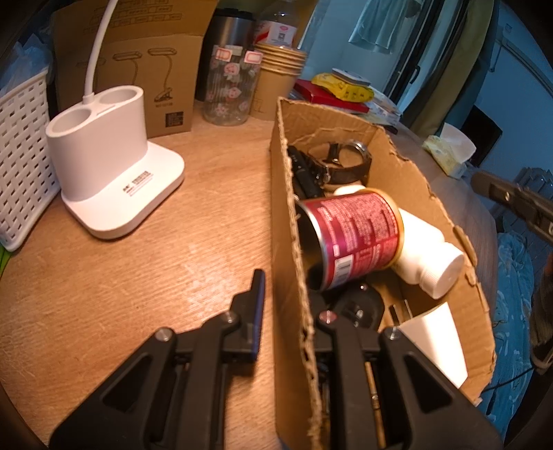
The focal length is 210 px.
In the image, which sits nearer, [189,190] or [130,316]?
[130,316]

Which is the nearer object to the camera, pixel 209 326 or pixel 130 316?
pixel 209 326

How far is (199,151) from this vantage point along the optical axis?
205 millimetres

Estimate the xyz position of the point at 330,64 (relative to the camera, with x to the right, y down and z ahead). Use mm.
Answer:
(654, -1860, 1927)

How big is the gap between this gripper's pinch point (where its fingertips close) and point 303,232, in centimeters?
4.2

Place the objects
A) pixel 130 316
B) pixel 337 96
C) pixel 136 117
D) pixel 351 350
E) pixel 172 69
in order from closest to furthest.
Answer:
pixel 351 350
pixel 130 316
pixel 136 117
pixel 172 69
pixel 337 96

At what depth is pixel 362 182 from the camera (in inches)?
8.57

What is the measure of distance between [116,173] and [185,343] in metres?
0.15

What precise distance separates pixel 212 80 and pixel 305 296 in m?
0.25

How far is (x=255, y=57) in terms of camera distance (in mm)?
187

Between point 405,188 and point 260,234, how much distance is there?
0.447 ft

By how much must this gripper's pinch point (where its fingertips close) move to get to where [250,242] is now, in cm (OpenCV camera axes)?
(-1.8, -2.1, 2.0)

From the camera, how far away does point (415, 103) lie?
0.85 meters

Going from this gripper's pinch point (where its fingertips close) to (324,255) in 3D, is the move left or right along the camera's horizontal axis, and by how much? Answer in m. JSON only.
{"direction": "right", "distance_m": 0.023}

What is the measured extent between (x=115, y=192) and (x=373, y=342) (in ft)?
0.61

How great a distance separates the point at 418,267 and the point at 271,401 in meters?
0.12

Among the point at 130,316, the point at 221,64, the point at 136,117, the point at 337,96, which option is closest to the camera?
the point at 130,316

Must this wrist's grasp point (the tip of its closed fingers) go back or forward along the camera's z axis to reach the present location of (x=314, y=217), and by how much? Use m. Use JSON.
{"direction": "back", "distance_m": 0.031}

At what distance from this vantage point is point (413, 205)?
15.4 centimetres

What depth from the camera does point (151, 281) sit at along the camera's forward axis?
0.11 m

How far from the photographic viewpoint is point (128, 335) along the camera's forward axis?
0.09 meters

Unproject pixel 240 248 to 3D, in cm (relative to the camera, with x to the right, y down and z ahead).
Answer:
(-2.4, 1.7, 14.6)

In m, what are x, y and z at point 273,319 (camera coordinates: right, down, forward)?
(-0.001, 0.058, 0.118)

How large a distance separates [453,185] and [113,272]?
625 mm

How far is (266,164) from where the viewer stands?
8.50 inches

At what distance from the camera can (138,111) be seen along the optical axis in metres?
0.13
